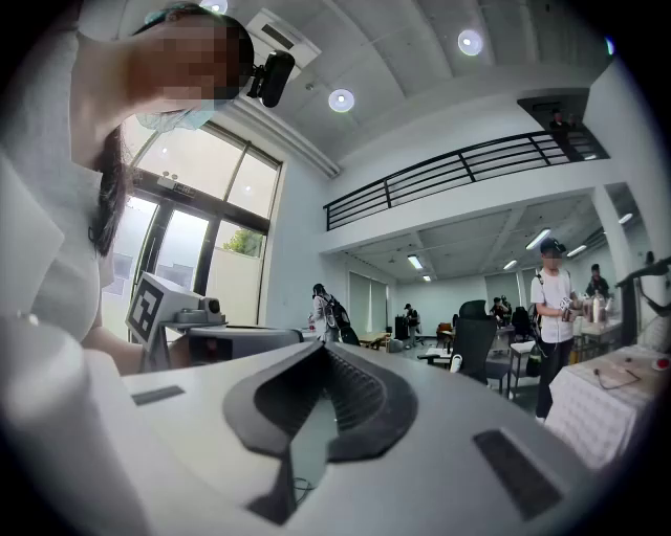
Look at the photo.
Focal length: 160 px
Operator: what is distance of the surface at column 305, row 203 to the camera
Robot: about 343.3 cm
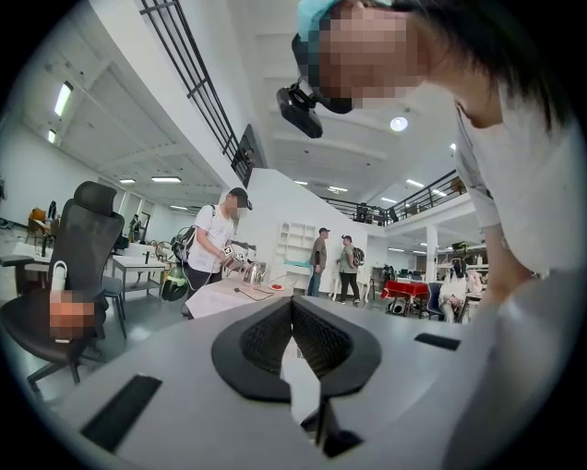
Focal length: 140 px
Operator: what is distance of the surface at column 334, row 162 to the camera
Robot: about 604.1 cm
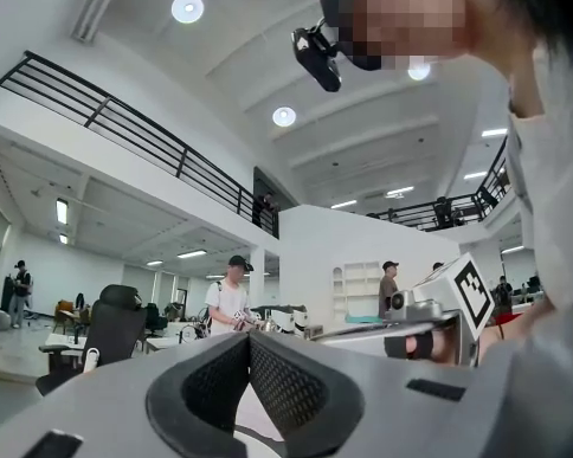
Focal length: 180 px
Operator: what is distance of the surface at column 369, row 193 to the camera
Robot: about 731.9 cm
